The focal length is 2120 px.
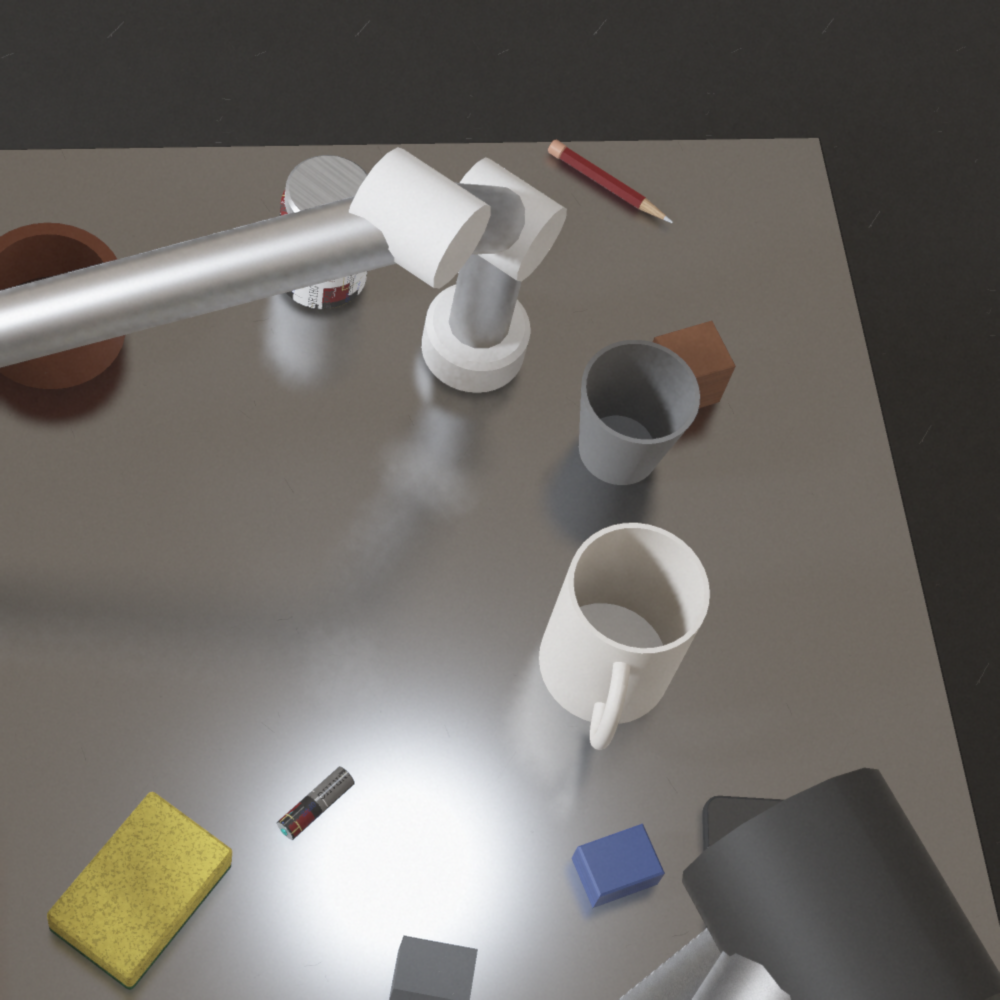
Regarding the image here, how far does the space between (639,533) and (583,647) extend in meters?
0.076

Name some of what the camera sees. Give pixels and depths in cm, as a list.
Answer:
- pencil (604,179): 146.5 cm
- sponge (140,890): 117.3 cm

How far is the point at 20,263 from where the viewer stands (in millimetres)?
1354

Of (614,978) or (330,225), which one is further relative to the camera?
(614,978)

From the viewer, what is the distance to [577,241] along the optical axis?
1449mm

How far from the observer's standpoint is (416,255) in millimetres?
1092

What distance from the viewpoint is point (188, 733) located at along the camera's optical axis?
124.8 centimetres

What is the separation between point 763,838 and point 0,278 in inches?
29.34

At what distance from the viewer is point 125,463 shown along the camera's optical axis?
4.343ft

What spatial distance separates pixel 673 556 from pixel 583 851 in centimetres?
17.9

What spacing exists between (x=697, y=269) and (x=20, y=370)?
1.506 feet

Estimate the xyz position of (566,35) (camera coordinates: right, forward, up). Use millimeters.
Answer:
(74, 2362, 517)

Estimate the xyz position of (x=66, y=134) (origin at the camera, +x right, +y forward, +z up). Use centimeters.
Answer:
(-45.1, 220.9, 38.0)

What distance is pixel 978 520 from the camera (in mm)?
2143

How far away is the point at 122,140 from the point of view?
2.216m

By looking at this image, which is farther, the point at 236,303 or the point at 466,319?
the point at 466,319

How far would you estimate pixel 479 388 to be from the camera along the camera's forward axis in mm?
1373

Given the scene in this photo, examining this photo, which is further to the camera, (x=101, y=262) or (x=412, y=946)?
(x=101, y=262)
